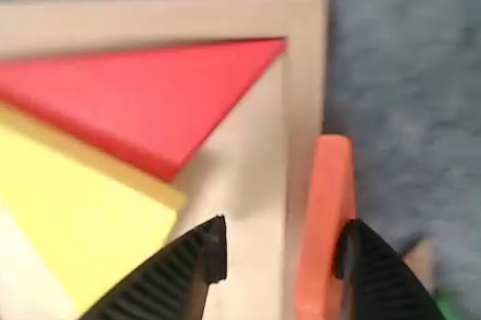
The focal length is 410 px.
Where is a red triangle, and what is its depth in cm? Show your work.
Location: (142, 96)
Endpoints: (120, 51), (129, 162)
Size in the image = √((129 − 120)² + (162 − 51)²) = 111 px
Real size ≈ 3.2 cm
Distance from the camera = focal length × real size ÷ size in the image = 410 × 3.2 ÷ 111 = 11.8 cm
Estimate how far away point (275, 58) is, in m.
0.116
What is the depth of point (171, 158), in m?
0.124
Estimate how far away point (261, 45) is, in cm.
11.2
